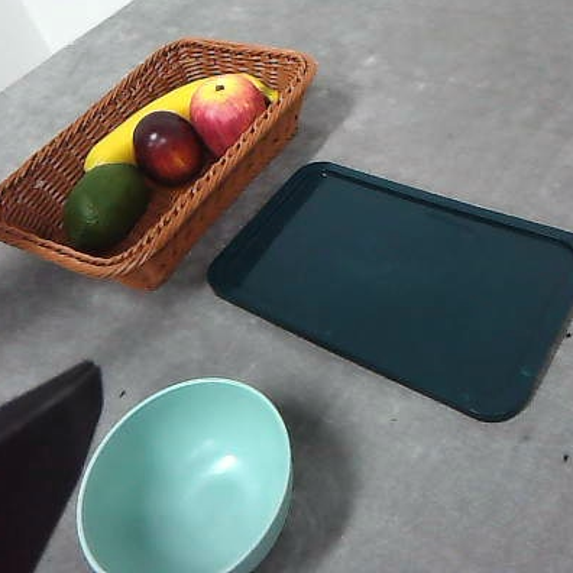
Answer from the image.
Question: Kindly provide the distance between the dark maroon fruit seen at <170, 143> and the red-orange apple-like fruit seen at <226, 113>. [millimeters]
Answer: It comes to 57 millimeters.

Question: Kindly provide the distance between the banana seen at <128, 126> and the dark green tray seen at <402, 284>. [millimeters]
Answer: It comes to 312 millimeters.

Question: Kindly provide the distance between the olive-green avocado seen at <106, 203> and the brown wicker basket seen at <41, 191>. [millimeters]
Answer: It comes to 94 millimeters.

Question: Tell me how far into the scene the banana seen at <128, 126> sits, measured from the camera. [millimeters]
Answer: That's 618 millimeters.

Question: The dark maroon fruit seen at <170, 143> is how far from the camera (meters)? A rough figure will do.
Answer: About 0.57 meters.

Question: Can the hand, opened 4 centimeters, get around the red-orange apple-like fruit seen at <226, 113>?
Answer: No.

